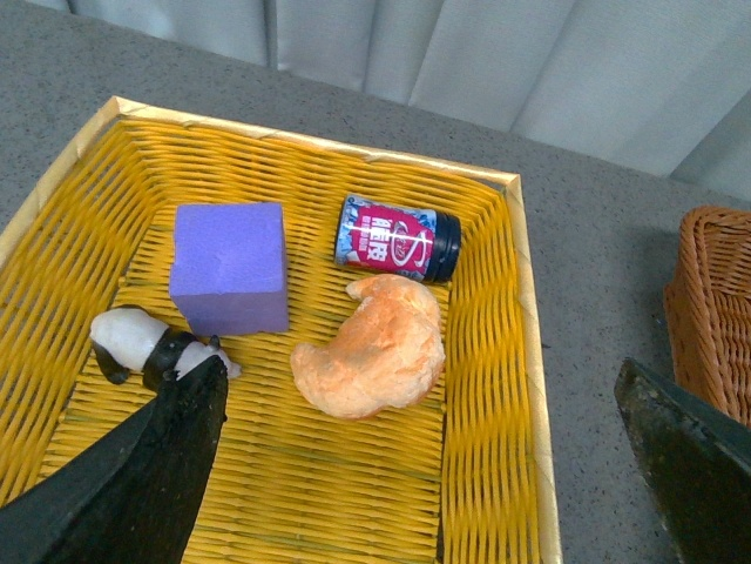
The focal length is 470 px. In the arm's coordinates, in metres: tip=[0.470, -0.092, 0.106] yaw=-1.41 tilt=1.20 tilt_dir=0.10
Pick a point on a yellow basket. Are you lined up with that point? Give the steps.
Yellow basket: pixel (444, 478)
Where the gripper would land if lowered straight down: (328, 541)
Offset right in the image ≈ 0.063 m
Offset up in the image ≈ 0.033 m
Image right, in the arm's axes = (cos(yaw), sin(yaw)) = (cos(-1.41), sin(-1.41)) = (0.160, -0.987)
Image up, in the arm's axes = (-sin(yaw), cos(yaw)) = (0.987, 0.160)
Move = offset right × image right + offset up × image up = 0.063 × (0.160, -0.987) + 0.033 × (0.987, 0.160) = (0.043, -0.057) m
Target = tip + move = (0.470, -0.092) + (0.043, -0.057) = (0.513, -0.149) m
Distance to move = √(0.043² + (-0.057)²) = 0.071 m
Lined up (within 0.02 m)? 0.071 ≥ 0.02, so no
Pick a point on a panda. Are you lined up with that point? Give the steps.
Panda: pixel (132, 341)
Where the gripper would land if lowered straight down: (328, 541)
Offset right in the image ≈ -0.112 m
Offset up in the image ≈ 0.078 m
Image right, in the arm's axes = (cos(yaw), sin(yaw)) = (cos(-1.41), sin(-1.41)) = (0.160, -0.987)
Image up, in the arm's axes = (-sin(yaw), cos(yaw)) = (0.987, 0.160)
Move = offset right × image right + offset up × image up = -0.112 × (0.160, -0.987) + 0.078 × (0.987, 0.160) = (0.059, 0.123) m
Target = tip + move = (0.470, -0.092) + (0.059, 0.123) = (0.529, 0.031) m
Distance to move = √(0.059² + 0.123²) = 0.136 m
Lined up (within 0.02 m)? 0.136 ≥ 0.02, so no
